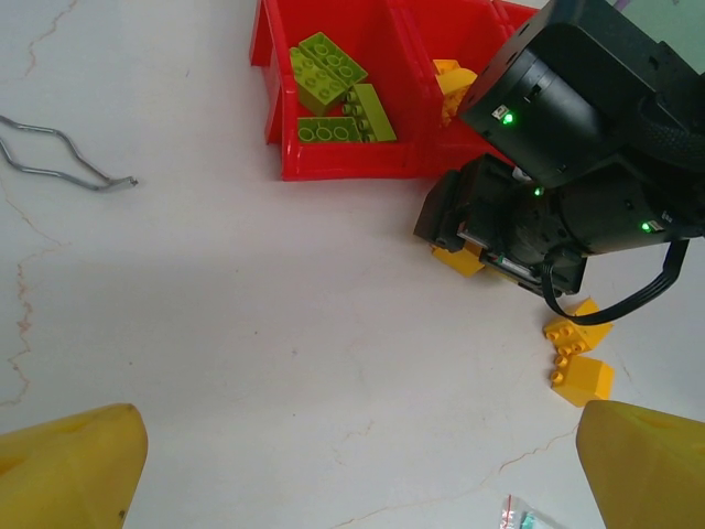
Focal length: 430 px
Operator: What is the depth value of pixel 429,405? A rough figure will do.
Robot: 0.32 metres
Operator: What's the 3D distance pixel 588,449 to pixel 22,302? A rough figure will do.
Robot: 0.31 metres
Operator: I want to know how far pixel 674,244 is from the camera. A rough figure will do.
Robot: 0.23 metres
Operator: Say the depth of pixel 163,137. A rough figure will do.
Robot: 0.34 metres
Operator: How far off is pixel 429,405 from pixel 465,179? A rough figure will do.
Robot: 0.17 metres
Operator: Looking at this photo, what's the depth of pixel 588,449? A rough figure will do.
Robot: 0.09 metres
